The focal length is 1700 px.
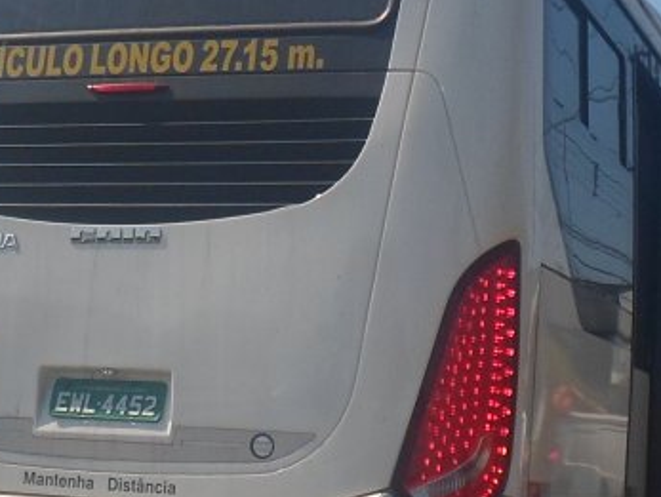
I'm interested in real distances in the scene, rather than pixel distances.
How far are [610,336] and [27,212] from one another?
99.3 inches

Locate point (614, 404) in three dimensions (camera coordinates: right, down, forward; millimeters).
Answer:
(1228, 676, 7332)

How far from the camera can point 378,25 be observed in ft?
20.7

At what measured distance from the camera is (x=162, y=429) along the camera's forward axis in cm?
628

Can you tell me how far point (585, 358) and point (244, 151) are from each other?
5.33ft

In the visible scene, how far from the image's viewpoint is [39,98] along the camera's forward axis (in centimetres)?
674

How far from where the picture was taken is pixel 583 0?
717cm

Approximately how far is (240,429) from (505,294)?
42.4 inches

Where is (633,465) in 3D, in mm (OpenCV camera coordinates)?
(1404, 1007, 7857)

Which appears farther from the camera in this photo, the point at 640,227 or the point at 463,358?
the point at 640,227

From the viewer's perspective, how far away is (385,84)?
625 centimetres

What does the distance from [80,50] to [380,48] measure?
1243 mm

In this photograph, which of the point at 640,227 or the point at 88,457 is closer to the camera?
the point at 88,457

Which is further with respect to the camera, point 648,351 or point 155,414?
point 648,351

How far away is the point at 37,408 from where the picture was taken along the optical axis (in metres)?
6.46

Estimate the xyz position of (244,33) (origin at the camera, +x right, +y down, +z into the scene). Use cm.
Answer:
(-33, -82, 648)

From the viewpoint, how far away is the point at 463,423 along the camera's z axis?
5.95m

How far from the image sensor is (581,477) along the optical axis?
6.77 metres

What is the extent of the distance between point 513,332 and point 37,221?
1.93 meters

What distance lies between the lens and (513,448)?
234 inches

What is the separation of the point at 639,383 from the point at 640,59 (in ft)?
5.13
